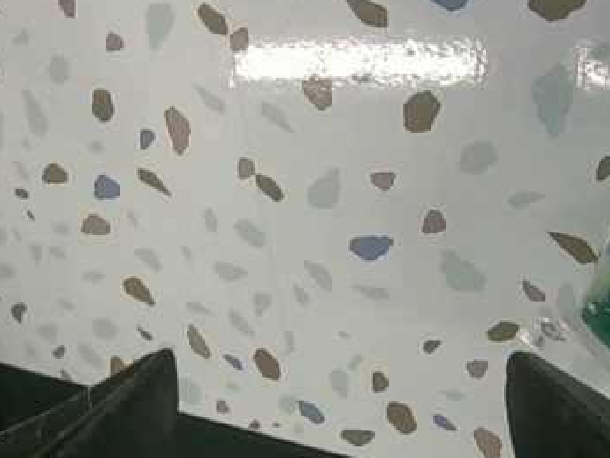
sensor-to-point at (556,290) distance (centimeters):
24.3
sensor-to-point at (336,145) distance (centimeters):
26.0
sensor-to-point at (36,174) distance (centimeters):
35.1
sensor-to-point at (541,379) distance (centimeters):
12.0
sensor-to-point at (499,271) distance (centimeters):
25.1
